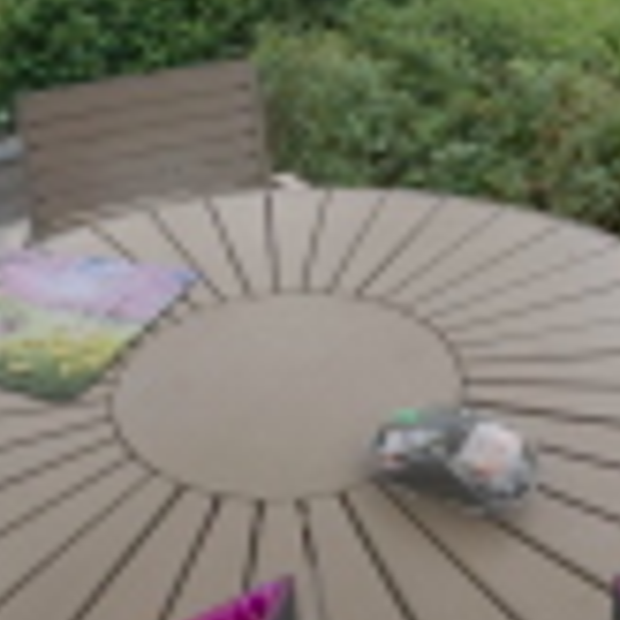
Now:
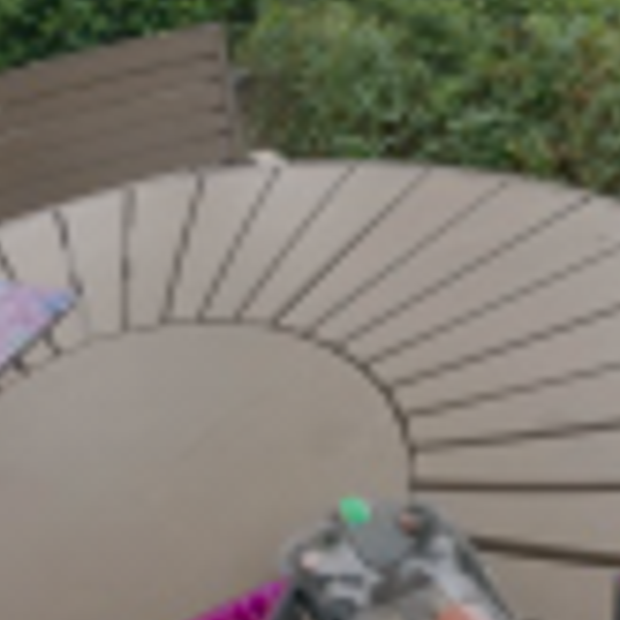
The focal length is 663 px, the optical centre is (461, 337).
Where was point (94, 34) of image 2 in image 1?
[97, 49]
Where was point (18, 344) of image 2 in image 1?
[164, 302]
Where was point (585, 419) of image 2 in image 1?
[564, 353]
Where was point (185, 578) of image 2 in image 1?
[336, 426]
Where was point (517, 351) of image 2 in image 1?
[520, 316]
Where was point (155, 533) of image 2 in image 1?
[310, 405]
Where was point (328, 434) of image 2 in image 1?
[409, 356]
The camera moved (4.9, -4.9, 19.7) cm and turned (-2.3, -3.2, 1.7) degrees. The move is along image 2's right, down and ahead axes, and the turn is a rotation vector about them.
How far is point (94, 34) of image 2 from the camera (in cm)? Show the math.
In image 1: (97, 49)
Lens distortion: too large to triangulate
Estimated depth ≈ 276.9 cm
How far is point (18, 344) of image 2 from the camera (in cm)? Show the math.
In image 1: (164, 302)
Lens distortion: too large to triangulate
Estimated depth ≈ 34.8 cm
